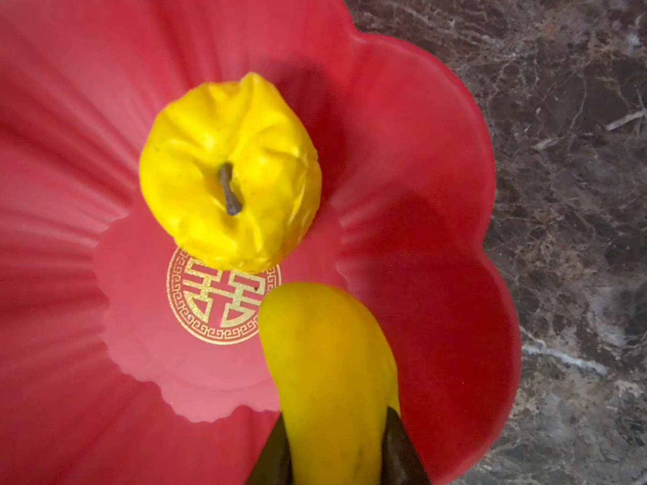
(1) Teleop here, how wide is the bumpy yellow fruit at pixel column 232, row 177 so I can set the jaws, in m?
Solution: ~0.056 meters
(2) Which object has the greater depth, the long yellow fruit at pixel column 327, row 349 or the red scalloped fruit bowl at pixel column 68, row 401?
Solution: the red scalloped fruit bowl
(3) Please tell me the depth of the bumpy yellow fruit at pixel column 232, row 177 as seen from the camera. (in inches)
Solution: ~4.1 inches
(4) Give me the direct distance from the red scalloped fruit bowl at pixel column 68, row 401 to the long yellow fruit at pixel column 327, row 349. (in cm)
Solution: ~14.5 centimeters
